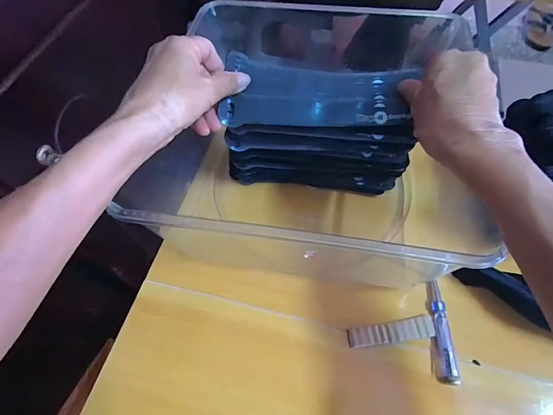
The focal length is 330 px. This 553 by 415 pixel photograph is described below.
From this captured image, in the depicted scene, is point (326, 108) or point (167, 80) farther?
point (326, 108)

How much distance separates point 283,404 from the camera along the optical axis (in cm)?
32.5

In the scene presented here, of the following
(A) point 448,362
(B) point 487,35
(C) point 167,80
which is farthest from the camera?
(B) point 487,35

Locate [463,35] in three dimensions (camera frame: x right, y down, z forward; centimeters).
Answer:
(52.4, -48.3, 89.9)

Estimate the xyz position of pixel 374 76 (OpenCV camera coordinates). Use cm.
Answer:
(10.7, -14.2, 35.0)

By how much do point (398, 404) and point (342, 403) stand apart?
0.169 ft

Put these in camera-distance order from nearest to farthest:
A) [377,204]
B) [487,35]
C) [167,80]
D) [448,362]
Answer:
1. [167,80]
2. [448,362]
3. [377,204]
4. [487,35]

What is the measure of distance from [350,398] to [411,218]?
20.7cm

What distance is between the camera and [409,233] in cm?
38.3

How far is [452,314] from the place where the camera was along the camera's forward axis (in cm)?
37.1

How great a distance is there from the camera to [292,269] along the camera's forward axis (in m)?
0.387

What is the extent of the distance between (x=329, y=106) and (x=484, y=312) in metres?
0.275

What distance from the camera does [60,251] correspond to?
0.669 feet

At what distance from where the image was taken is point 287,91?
34.0 cm

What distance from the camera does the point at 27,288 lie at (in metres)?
0.188

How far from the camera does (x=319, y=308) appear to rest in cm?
37.2

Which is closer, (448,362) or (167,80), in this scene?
(167,80)

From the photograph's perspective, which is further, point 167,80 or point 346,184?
point 346,184

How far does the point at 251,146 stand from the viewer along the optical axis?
1.165 ft

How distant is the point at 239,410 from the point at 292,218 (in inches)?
8.40

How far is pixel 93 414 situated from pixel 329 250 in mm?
280

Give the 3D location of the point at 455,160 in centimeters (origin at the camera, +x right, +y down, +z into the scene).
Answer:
(12.1, -3.2, 21.7)

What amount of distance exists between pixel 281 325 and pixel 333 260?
91mm
